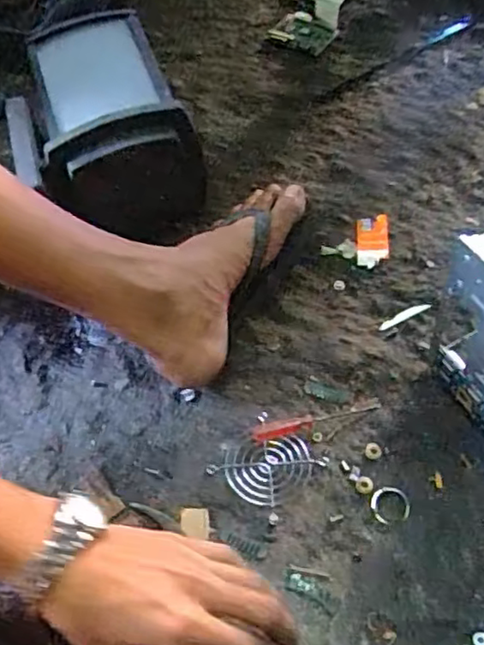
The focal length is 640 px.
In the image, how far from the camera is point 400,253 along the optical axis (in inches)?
27.14

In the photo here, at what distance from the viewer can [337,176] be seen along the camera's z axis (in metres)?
0.75

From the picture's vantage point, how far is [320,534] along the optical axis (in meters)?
0.52

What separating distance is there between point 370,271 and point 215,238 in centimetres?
18.0

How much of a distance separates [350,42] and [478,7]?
0.18 metres

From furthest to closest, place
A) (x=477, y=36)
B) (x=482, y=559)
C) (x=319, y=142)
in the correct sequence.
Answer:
(x=477, y=36), (x=319, y=142), (x=482, y=559)

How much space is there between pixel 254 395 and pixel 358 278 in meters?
0.18

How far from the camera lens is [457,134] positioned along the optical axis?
0.78m

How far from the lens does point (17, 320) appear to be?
683mm

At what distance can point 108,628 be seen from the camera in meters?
0.35

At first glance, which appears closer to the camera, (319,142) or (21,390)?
(21,390)

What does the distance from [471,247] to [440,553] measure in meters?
0.25

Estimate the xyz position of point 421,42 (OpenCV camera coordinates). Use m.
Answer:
(0.239, -0.373, 0.866)

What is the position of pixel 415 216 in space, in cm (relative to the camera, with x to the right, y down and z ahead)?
(19.3, -11.7, 71.3)

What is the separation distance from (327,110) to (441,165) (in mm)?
168

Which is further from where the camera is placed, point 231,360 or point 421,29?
point 421,29

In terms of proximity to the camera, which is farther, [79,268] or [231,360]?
[231,360]

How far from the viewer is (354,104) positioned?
826mm

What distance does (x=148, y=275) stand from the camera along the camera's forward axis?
1.790 feet

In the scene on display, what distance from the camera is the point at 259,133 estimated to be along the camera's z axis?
2.652ft

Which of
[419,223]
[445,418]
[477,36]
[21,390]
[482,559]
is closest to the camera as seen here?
[482,559]

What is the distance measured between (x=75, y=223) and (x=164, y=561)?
29.0 cm

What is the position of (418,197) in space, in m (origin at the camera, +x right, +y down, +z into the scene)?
(0.200, -0.141, 0.726)
